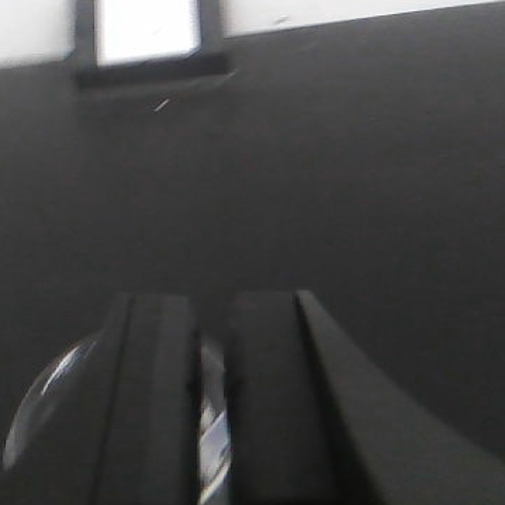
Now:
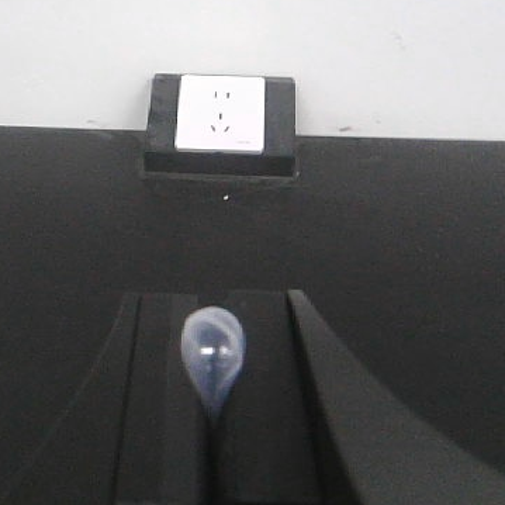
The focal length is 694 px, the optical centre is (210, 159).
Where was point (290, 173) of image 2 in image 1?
[224, 71]
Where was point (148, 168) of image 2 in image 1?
[77, 88]
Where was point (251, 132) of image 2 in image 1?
[180, 34]
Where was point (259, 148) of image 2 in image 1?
[190, 49]
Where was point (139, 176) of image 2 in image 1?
[70, 98]
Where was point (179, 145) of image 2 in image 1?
[107, 59]
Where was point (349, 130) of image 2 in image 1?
[283, 21]
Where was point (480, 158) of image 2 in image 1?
[418, 28]
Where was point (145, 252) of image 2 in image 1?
[80, 168]
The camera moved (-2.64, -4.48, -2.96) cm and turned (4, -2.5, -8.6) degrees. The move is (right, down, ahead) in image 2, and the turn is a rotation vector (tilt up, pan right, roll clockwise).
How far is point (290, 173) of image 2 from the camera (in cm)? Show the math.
Match in image 1: (224, 71)
Lens distortion: small
Without the rotation = (224, 71) rotated by (-4, 2.5, 8.6) degrees = (263, 125)
Disparity in y = 125 - 173 = -48 px
Pixels from centre = 125 - 159 = -34 px
Depth = (focal length × move down - pixels from centre × move ahead) / disparity = (694 × (-4.48) - (-34) × (-2.96)) / (-48) = (-3109.12 - 100.64) / (-48) = -3209.76 / (-48) = 66.9 cm
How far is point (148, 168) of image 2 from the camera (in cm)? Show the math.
Match in image 1: (77, 88)
Lens distortion: small
Without the rotation = (77, 88) rotated by (-4, 2.5, 8.6) degrees = (117, 120)
Disparity in y = 120 - 168 = -48 px
Pixels from centre = 120 - 159 = -39 px
Depth = (focal length × move down - pixels from centre × move ahead) / disparity = (694 × (-4.48) - (-39) × (-2.96)) / (-48) = (-3109.12 - 115.44) / (-48) = -3224.56 / (-48) = 67.2 cm
